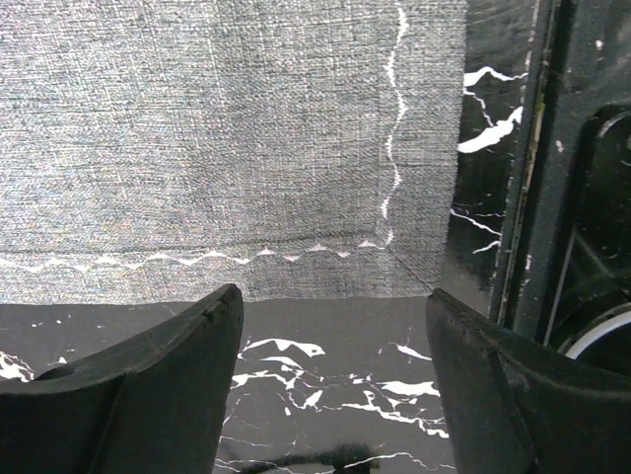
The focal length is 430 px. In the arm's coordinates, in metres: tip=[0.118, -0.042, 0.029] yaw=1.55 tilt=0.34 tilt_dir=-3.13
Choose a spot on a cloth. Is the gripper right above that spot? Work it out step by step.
Cloth: pixel (185, 145)
Going straight down, the gripper lands at: (333, 263)
Gap right in the picture ≈ -0.049 m
Gap up in the picture ≈ 0.046 m
Picture right, in the arm's axes = (cos(yaw), sin(yaw)) = (cos(1.55), sin(1.55)) = (0.021, 1.000)
Picture up, in the arm's axes = (-sin(yaw), cos(yaw)) = (-1.000, 0.021)
Move = gap right × picture right + gap up × picture up = -0.049 × (0.021, 1.000) + 0.046 × (-1.000, 0.021) = (-0.047, -0.048) m
Goal = tip + move = (0.118, -0.042) + (-0.047, -0.048) = (0.071, -0.090) m
Length of the move = √((-0.047)² + (-0.048)²) = 0.067 m
Lined up (within 0.02 m)? 0.067 ≥ 0.02, so no
